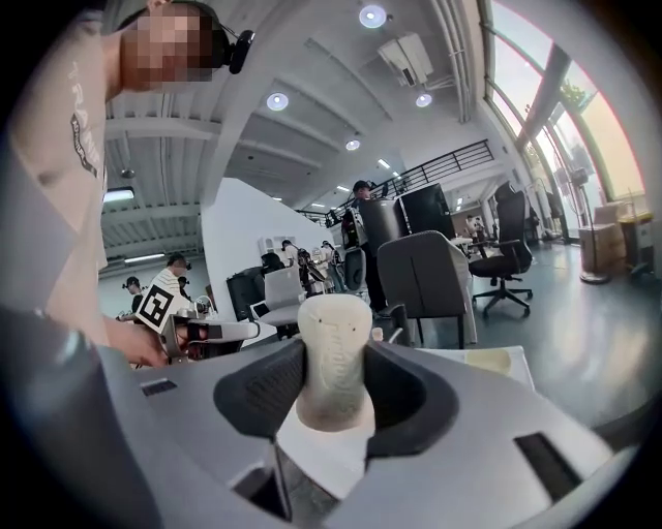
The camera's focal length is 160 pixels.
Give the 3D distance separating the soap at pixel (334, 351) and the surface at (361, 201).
4.0 feet.
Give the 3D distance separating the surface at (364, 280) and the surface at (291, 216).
12.0 feet.
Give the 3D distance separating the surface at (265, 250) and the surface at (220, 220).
4.0 feet.
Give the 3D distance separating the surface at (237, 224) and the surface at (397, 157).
21.5 feet.
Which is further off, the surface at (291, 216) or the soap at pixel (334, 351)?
The surface at (291, 216).
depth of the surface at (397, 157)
18.3 feet.
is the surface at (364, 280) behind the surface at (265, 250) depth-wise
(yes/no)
No.
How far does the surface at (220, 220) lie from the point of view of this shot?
8.4 feet.
